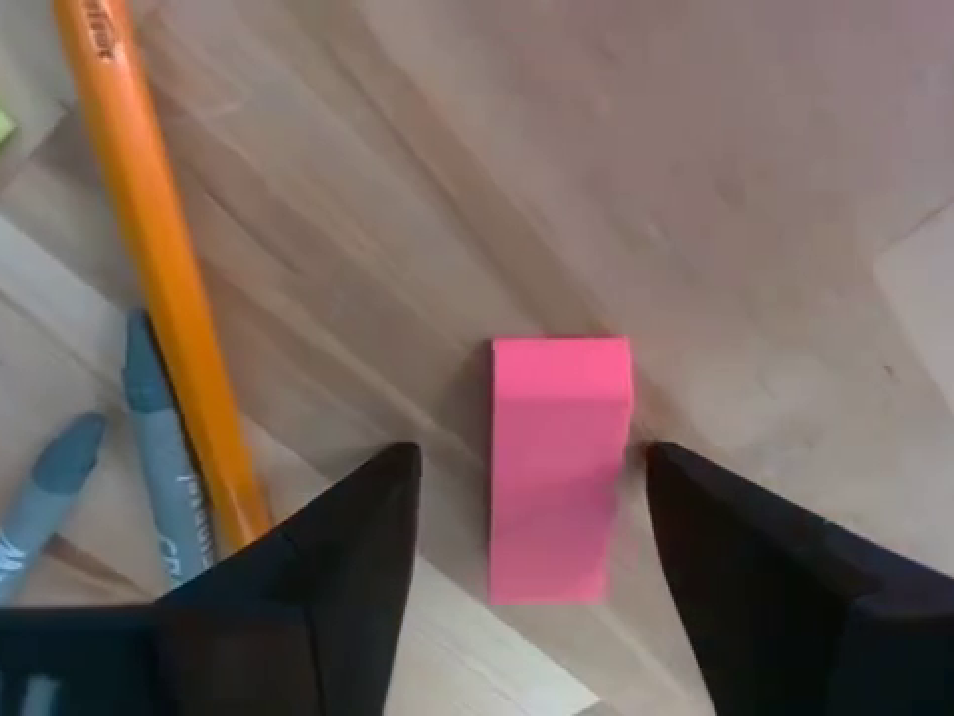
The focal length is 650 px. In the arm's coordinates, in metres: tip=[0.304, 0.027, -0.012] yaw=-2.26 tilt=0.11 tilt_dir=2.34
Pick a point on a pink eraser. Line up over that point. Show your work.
Pink eraser: pixel (559, 496)
Spot straight below the gripper: (539, 469)
Gap right in the image ≈ 0.003 m
Gap up in the image ≈ -0.002 m
Image right, in the arm's axes = (cos(yaw), sin(yaw)) = (cos(-2.26), sin(-2.26)) = (-0.636, -0.772)
Image up, in the arm's axes = (-sin(yaw), cos(yaw)) = (0.772, -0.636)
Move = gap right · image right + gap up · image up = 0.003 · (-0.636, -0.772) + (-0.002) · (0.772, -0.636) = (-0.003, -0.001) m
Target = tip + move = (0.304, 0.027) + (-0.003, -0.001) = (0.301, 0.026) m
Length of the move = √((-0.003)² + (-0.001)²) = 0.003 m
Lined up before moving (within 0.02 m)? 0.003 < 0.02, so yes
